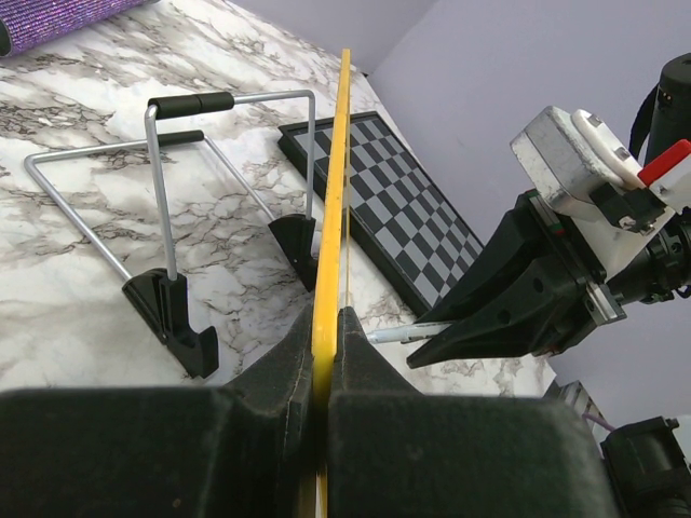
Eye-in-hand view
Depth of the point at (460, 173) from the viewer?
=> 32.3 in
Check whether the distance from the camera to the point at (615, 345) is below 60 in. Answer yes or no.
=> yes
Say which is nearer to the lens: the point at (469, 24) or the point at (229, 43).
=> the point at (229, 43)
